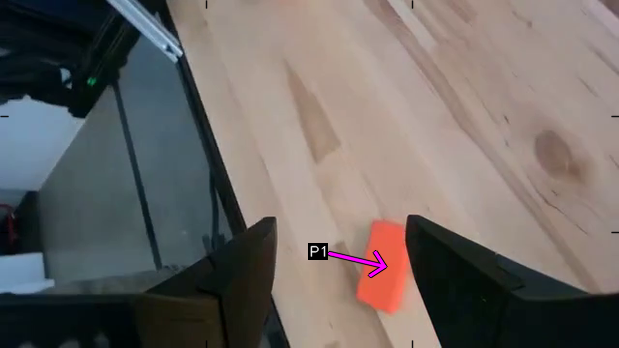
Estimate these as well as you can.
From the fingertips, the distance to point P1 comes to 5.1 in.
